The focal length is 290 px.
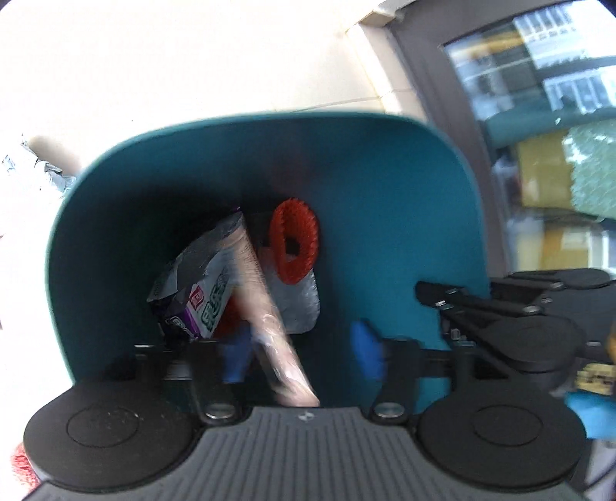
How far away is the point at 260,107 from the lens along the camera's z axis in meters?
0.406

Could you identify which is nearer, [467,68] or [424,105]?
[467,68]

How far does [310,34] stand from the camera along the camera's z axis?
46.1cm

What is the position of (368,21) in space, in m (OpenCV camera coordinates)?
(0.125, -0.546, 0.505)

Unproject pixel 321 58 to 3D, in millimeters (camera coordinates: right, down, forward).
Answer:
(15, -389, 475)

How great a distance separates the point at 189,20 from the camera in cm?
33.0

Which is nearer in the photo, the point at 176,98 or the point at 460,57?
the point at 176,98

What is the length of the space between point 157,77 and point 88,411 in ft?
1.402

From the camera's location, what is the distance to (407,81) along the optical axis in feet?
1.874

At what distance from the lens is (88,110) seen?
266mm

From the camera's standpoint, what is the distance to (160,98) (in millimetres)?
322

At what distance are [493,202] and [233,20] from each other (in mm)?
669

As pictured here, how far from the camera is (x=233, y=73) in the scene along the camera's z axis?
14.95 inches

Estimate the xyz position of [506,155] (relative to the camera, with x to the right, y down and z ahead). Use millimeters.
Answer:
(444, -247, 555)

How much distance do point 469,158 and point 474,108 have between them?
0.396 ft

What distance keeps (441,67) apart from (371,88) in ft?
0.593

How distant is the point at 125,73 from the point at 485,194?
74.8cm

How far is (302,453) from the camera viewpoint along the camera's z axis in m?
0.050

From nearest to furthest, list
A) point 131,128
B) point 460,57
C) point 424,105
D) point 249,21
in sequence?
point 131,128 < point 249,21 < point 460,57 < point 424,105

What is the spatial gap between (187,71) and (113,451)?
0.454 m

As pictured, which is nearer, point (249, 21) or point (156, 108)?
point (156, 108)

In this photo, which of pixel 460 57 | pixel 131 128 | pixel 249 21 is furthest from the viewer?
pixel 460 57

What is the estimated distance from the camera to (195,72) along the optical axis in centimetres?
34.6
